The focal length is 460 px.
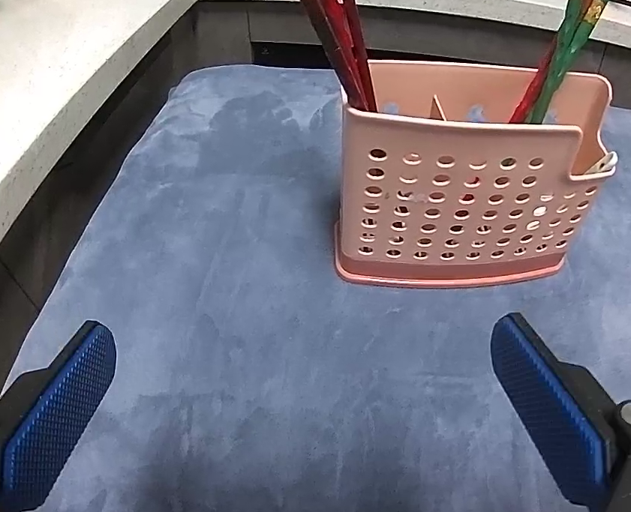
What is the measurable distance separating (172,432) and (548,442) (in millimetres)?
249

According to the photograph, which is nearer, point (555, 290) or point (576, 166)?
point (576, 166)

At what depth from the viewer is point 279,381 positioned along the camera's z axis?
0.967ft

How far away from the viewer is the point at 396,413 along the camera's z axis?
0.922 ft

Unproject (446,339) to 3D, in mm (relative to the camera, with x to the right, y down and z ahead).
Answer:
(90, 60, 310)

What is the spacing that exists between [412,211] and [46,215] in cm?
34.7

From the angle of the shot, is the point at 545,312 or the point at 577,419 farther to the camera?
the point at 545,312

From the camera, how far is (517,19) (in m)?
0.577

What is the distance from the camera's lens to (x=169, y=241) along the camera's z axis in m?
0.363

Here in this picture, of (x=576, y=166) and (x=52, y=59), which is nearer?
(x=576, y=166)

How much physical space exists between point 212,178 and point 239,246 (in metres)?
0.082

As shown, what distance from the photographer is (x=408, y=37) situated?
64.4 centimetres

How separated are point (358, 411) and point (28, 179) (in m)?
0.333

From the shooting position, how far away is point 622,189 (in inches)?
15.43

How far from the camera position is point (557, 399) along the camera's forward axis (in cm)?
7.6

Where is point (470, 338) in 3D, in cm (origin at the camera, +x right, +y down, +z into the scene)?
(10.8, 6.0, 31.0)

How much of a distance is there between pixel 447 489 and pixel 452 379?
7.6 centimetres

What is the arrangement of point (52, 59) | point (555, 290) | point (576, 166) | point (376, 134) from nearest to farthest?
point (376, 134) < point (576, 166) < point (555, 290) < point (52, 59)

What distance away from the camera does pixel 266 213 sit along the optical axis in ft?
1.247

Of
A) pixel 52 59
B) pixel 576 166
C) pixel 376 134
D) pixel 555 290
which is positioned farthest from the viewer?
pixel 52 59

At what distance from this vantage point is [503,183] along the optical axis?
0.842 feet

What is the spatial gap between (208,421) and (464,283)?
0.204 metres

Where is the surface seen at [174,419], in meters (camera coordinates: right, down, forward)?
(-0.089, 0.108, 0.277)
